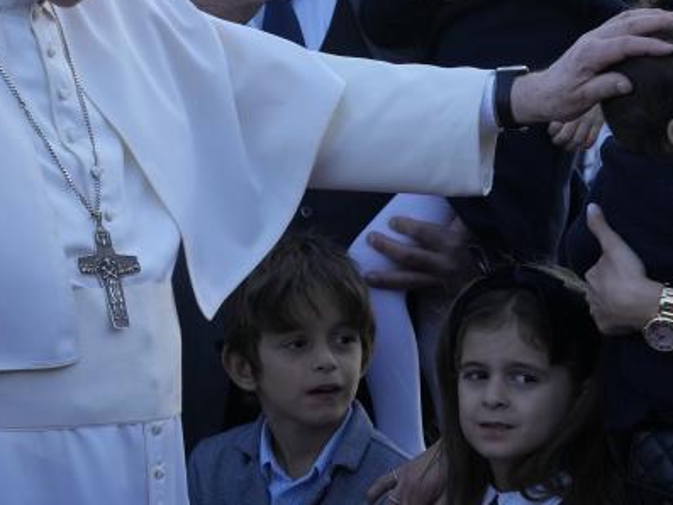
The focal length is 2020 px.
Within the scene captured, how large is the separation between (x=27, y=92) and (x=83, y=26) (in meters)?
0.21

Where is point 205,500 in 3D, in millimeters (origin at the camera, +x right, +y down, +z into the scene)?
(-260, 495, 4021)

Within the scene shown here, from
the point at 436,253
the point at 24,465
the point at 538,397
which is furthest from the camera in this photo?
the point at 436,253

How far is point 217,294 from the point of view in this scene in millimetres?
3352

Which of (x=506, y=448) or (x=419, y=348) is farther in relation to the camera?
(x=419, y=348)

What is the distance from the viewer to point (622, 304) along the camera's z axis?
3239mm

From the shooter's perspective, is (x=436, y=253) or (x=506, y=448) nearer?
(x=506, y=448)

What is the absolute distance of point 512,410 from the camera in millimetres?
3588

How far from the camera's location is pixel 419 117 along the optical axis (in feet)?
11.7

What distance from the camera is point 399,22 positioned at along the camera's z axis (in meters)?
4.31

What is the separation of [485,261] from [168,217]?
1.18 m

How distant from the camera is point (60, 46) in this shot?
128 inches

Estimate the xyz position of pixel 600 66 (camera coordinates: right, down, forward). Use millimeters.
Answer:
(424, -298, 3239)

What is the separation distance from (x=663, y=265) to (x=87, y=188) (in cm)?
94

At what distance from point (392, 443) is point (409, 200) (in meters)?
0.56

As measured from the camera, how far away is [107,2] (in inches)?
135

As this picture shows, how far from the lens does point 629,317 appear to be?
324cm

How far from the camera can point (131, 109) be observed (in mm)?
3308

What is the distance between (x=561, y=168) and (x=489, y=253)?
0.24 meters

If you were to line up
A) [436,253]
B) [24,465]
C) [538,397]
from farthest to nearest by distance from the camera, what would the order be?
[436,253]
[538,397]
[24,465]

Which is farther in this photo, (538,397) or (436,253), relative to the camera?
(436,253)

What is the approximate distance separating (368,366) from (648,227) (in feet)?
3.76

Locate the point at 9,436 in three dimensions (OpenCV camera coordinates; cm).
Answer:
(-50, 28, 306)
